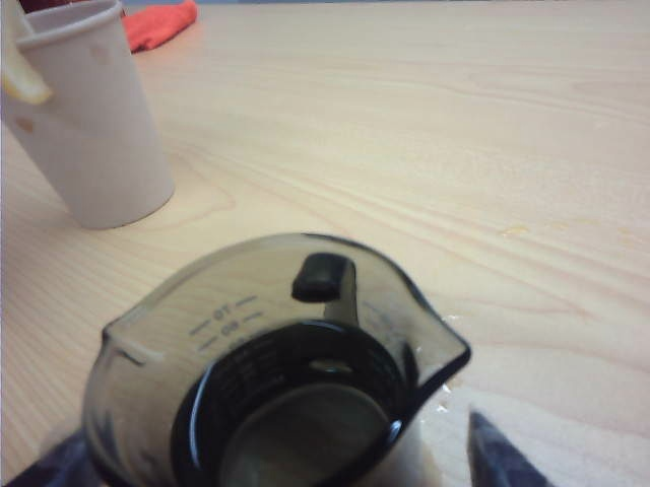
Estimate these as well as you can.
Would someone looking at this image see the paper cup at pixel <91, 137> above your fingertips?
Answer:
Yes.
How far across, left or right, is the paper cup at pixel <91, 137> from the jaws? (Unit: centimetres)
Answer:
Left: 9.9 cm.
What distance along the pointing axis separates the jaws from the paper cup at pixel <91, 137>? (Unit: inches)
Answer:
5.3 in.
